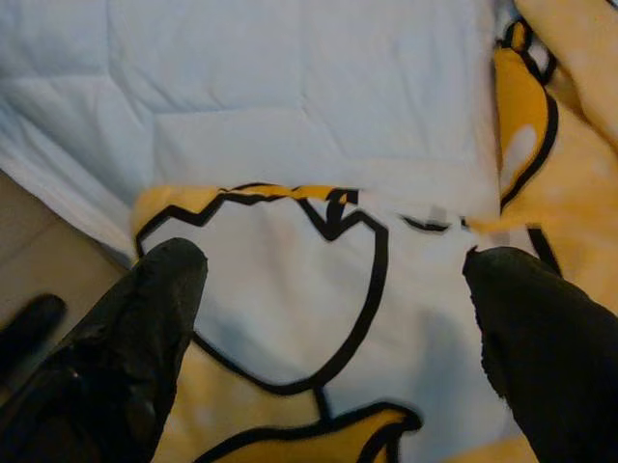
**How far does the camera sit from the surface at column 447, row 223?**
19.1 cm

**Give an estimate of the distance between the surface at column 282, row 159 and the surface at column 447, row 223.**
9.1 cm

**camera to the surface at column 133, row 29 distance pls**
21.9 cm

**i need the depth for the surface at column 14, row 91**
23.2 cm

**Which one's further back, the surface at column 282, row 159 or the surface at column 260, row 373?**
the surface at column 282, row 159

**Which is the more distant of the surface at column 360, row 44 and the surface at column 598, row 188?**
the surface at column 360, row 44

**I'd like to know the distance between the surface at column 598, row 188 and the surface at column 360, row 44.**
15.1 cm

**How far is the surface at column 260, row 373 to the surface at column 133, row 29?**
20.0 cm

